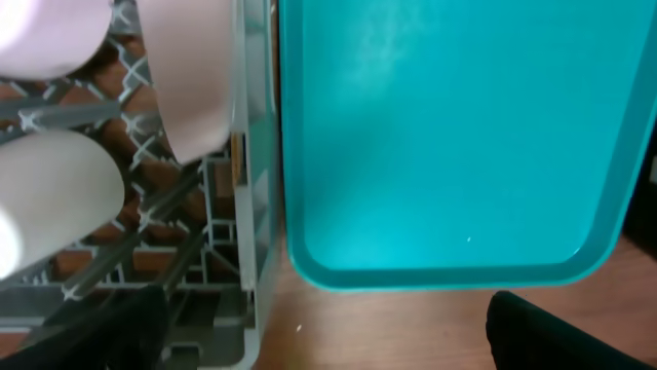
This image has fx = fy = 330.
What's the planar correction from the current tool axis to the white cup at (53, 30)?

14.1 cm left, 6.9 cm up.

how far till the fingertips are even with the white cup at (53, 30)

11.7 cm.

